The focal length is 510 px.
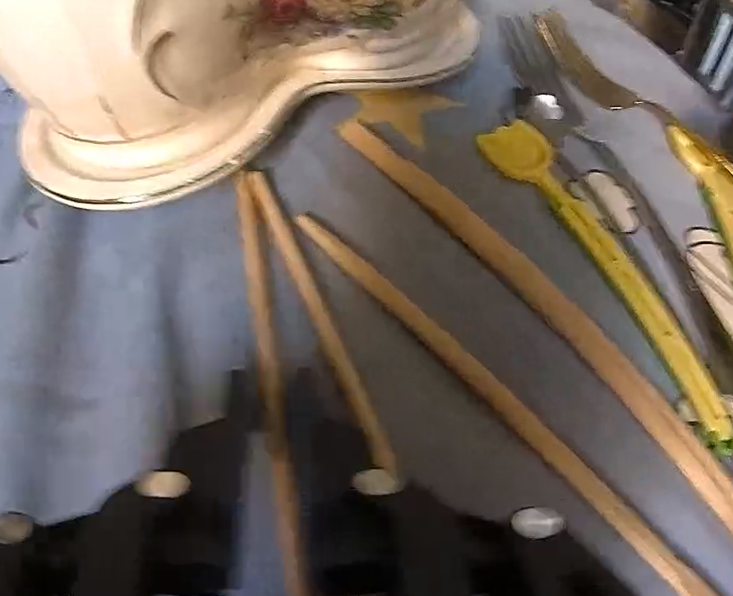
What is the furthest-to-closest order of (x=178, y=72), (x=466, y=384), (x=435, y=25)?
(x=435, y=25), (x=466, y=384), (x=178, y=72)

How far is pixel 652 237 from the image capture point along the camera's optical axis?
164mm

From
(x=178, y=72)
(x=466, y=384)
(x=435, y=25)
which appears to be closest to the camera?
(x=178, y=72)

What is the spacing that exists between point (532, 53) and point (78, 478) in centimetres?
24.6

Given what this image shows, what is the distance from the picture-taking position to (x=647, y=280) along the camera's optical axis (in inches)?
6.08

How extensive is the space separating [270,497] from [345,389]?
34 millimetres

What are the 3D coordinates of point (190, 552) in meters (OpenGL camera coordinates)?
(-0.025, -0.039, -0.067)

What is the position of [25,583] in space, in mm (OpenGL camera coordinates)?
(-46, -42, -51)

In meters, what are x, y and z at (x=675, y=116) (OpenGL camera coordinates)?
(0.156, 0.082, -0.202)

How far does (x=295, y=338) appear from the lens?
0.441 feet

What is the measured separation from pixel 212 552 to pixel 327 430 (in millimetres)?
34

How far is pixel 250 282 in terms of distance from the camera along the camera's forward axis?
0.14 meters

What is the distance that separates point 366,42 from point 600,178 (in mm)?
101

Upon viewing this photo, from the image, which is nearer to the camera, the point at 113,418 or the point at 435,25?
the point at 113,418

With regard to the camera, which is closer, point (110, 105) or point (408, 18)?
point (110, 105)

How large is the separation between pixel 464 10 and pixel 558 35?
2.67 inches

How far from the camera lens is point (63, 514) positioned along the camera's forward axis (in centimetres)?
10.1

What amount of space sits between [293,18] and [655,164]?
156 mm

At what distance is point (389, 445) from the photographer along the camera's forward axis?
0.12 meters

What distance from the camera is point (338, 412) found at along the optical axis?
125 mm

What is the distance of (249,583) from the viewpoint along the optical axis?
0.334 feet

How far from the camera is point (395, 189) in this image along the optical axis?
0.16m

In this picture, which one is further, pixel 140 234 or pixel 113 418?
pixel 140 234
